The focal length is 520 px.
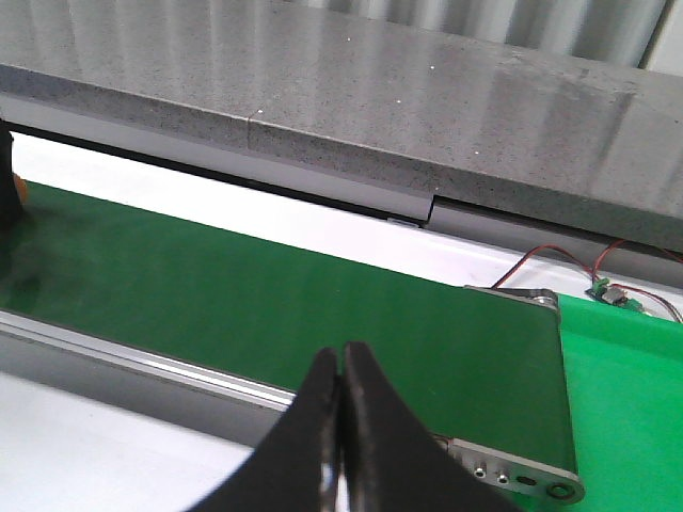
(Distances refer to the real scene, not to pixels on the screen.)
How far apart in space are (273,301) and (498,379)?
6.76 inches

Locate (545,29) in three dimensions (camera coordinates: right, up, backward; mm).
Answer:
(405, 418, -1034)

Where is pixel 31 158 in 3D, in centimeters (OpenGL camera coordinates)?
(-38.6, 10.7, -66.7)

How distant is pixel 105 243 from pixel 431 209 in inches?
14.18

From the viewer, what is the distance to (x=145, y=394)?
1.225 feet

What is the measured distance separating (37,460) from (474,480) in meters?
0.378

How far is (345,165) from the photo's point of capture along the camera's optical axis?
598mm

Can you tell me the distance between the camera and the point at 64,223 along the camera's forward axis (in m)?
0.450

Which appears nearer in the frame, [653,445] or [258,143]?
[653,445]

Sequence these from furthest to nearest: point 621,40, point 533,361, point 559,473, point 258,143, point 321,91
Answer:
1. point 621,40
2. point 321,91
3. point 258,143
4. point 533,361
5. point 559,473

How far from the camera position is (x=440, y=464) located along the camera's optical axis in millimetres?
69

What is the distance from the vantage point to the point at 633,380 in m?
0.465

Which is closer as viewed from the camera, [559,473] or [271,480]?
[271,480]

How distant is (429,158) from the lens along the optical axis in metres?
0.574

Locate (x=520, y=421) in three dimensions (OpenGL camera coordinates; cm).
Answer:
(11.6, -11.3, -33.6)

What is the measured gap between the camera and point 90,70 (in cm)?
66.1

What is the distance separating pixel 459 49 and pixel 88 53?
620 millimetres

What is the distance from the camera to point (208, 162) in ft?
2.145

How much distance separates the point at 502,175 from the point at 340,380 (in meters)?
0.507

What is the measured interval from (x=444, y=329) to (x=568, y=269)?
0.873 ft

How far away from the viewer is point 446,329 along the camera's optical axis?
39.7cm

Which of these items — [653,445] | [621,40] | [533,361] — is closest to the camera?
[533,361]

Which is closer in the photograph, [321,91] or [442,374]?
[442,374]
